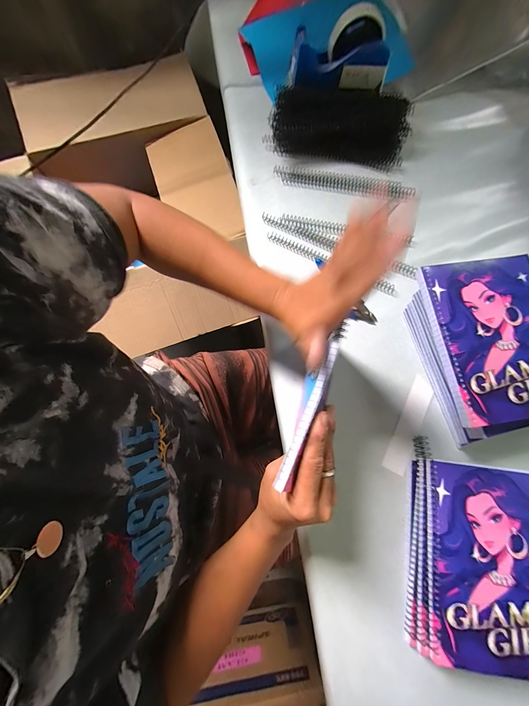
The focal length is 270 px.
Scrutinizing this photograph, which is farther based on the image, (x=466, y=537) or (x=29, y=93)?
(x=29, y=93)

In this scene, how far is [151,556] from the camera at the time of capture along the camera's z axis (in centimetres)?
22.9

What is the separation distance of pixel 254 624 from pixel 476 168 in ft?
3.970

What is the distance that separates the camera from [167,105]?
64.4cm

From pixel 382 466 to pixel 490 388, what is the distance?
155 millimetres

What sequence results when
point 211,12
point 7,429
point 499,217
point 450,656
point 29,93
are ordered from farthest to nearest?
point 29,93
point 211,12
point 499,217
point 450,656
point 7,429

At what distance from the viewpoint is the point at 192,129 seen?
0.643 m

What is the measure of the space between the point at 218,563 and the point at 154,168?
76.9 cm

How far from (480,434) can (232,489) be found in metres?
0.340

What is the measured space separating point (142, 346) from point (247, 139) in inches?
17.06

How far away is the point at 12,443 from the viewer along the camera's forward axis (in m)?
0.149

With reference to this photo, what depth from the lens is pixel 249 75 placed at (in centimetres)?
50.7

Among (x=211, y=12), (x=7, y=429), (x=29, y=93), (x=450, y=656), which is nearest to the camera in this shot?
(x=7, y=429)

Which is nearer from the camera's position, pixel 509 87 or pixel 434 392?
pixel 434 392

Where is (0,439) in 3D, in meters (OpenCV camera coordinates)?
(-0.139, 0.045, 0.144)

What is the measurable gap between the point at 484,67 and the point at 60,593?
895mm

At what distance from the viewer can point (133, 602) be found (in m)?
0.205

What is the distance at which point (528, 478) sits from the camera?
31.8 centimetres

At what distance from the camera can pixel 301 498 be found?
0.223 meters

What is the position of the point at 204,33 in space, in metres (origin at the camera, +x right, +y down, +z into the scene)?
(-0.132, -0.705, 0.599)

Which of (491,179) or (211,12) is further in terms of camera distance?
(211,12)

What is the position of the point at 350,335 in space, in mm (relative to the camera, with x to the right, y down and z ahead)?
(122, -25, 384)

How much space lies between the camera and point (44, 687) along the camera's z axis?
5.44 inches
